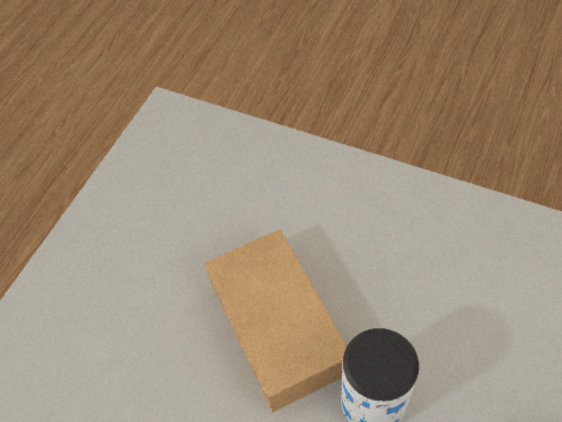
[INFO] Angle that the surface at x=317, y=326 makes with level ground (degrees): 0°
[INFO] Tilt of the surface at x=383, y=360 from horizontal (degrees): 0°
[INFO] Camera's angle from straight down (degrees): 33°
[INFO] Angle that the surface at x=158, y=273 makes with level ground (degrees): 0°
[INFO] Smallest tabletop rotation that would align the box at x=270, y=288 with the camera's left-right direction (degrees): 64°
